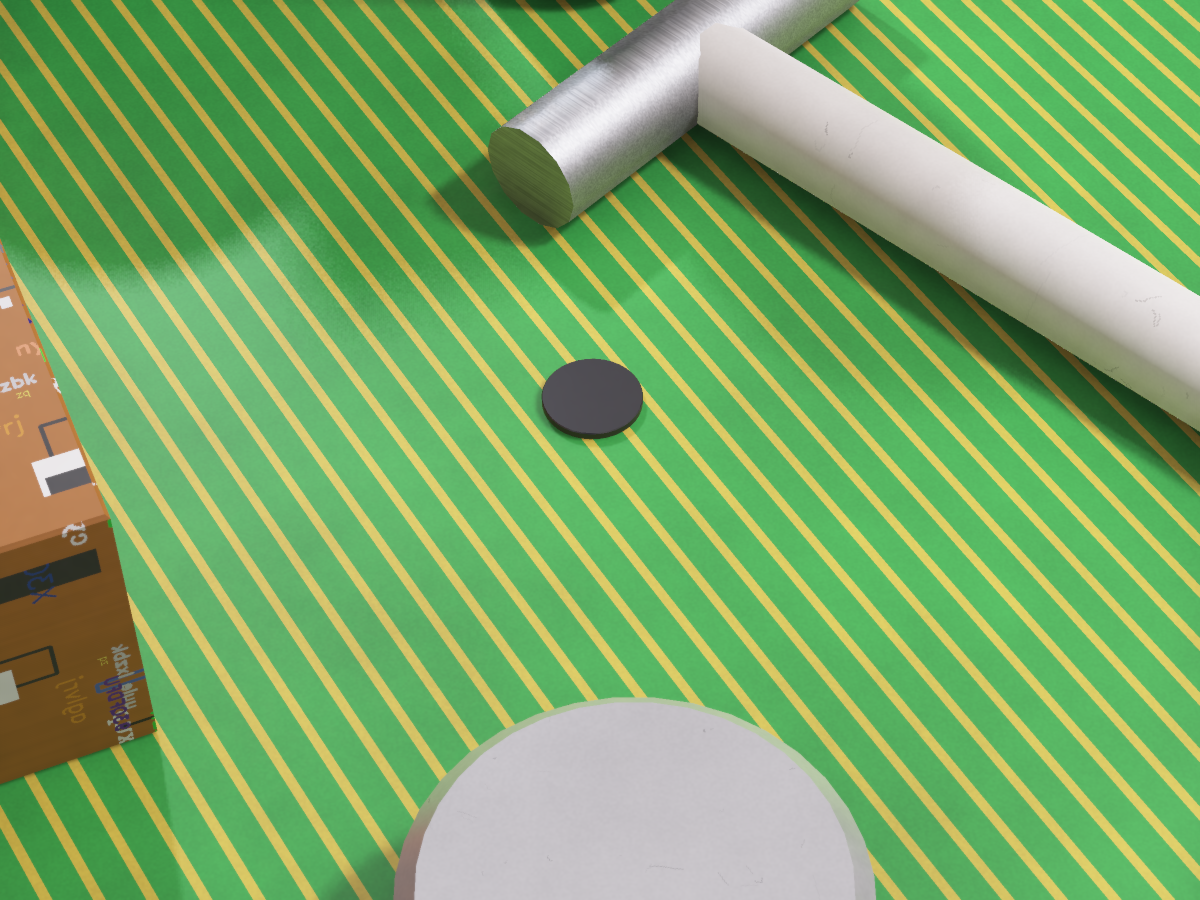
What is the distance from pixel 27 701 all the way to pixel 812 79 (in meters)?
0.233

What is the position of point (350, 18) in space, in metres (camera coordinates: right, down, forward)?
(-0.062, -0.107, 0.686)

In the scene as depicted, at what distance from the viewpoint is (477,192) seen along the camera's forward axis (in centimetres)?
64.6

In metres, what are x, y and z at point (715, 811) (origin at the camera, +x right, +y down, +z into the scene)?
(0.021, 0.064, 0.493)

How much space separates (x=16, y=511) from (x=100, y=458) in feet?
0.321

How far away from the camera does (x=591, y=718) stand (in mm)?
506

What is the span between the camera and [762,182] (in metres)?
0.647

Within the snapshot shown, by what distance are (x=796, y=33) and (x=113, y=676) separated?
0.786 feet

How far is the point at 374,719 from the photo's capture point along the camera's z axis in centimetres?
54.9

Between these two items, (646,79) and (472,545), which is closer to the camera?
(472,545)

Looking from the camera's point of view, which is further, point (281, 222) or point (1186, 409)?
point (281, 222)

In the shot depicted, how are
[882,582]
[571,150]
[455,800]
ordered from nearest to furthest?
[455,800] → [882,582] → [571,150]

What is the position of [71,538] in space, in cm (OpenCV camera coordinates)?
(-9.5, 1.6, 49.5)

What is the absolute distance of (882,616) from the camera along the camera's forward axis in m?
0.565

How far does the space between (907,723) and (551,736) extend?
82 mm

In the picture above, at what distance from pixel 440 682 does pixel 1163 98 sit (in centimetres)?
24.0

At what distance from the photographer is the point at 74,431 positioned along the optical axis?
0.509 metres

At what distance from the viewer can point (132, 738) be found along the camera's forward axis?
545 millimetres

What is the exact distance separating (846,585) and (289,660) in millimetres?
115

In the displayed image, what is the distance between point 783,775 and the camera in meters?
0.498

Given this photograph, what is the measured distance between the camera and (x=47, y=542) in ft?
1.619

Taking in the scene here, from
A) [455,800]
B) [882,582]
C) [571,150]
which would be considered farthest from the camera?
[571,150]
